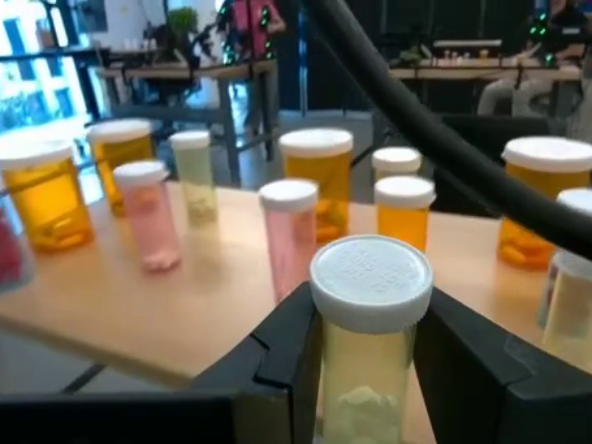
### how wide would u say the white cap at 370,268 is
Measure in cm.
2.6 centimeters.

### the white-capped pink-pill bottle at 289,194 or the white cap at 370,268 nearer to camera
The white cap.

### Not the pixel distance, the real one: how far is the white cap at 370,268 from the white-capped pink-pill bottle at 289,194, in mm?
100 millimeters.

